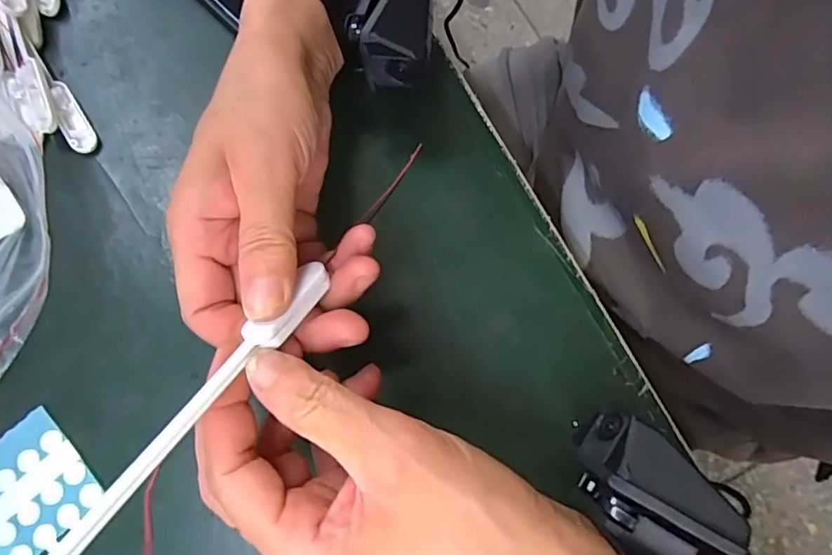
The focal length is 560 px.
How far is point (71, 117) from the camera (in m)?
0.305
